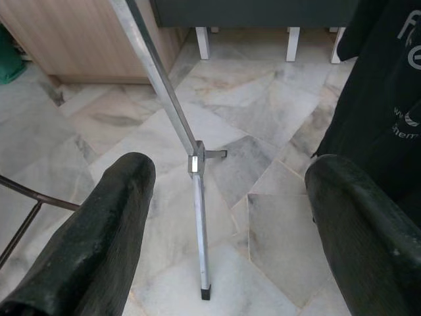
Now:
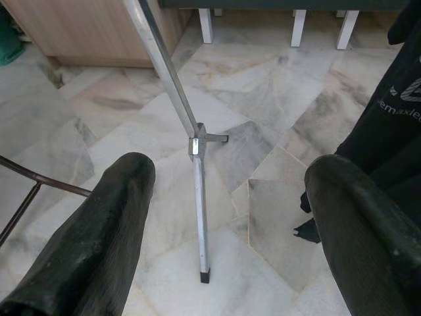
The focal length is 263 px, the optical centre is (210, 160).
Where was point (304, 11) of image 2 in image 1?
[297, 28]
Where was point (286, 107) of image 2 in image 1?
[283, 121]
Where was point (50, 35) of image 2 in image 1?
[51, 55]
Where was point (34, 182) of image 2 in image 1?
[35, 201]
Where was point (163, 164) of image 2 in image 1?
[163, 179]
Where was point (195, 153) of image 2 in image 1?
[194, 170]
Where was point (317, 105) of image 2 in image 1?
[313, 118]
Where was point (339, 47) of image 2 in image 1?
[333, 61]
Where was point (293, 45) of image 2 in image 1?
[288, 60]
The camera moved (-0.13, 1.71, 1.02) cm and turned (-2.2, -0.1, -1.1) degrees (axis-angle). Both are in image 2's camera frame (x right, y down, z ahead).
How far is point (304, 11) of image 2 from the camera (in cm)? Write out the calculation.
Match in image 1: (297, 28)
Lens distortion: small
Corrected for the turn = (297, 28) rotated by (2.2, 0.1, 1.1) degrees = (302, 17)
Parallax in y = 17 - 11 = 6 px, too small to triangulate
Depth by eye ≈ 98.1 cm
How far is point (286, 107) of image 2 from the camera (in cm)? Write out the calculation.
Match in image 1: (283, 121)
Lens distortion: small
Corrected for the turn = (283, 121) rotated by (2.2, 0.1, 1.1) degrees = (285, 112)
Parallax in y = 112 - 107 = 5 px, too small to triangulate
Depth by eye ≈ 95.2 cm
